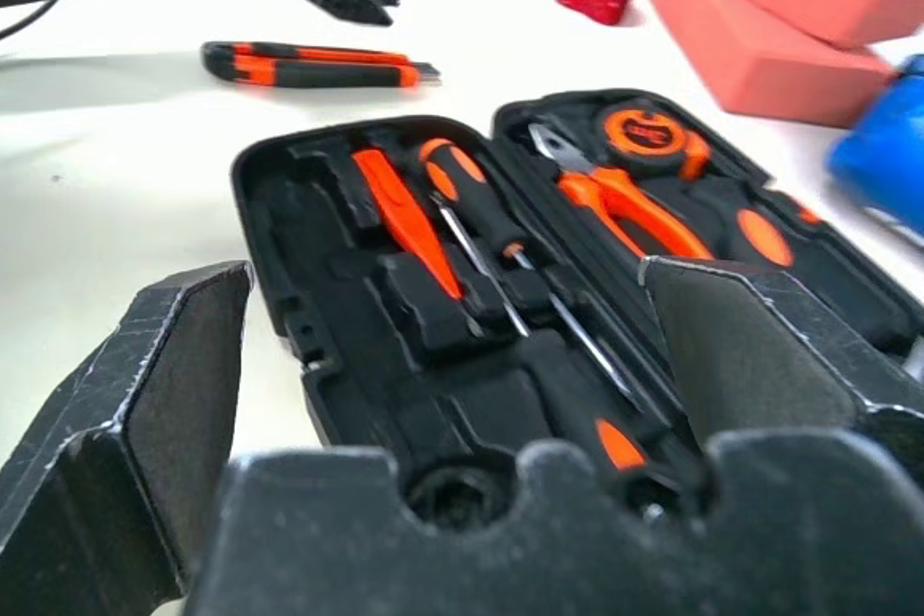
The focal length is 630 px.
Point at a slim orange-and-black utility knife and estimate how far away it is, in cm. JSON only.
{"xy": [318, 64], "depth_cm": 39.8}
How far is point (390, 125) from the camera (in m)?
0.35
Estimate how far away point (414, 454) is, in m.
0.22
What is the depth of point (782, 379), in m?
0.07
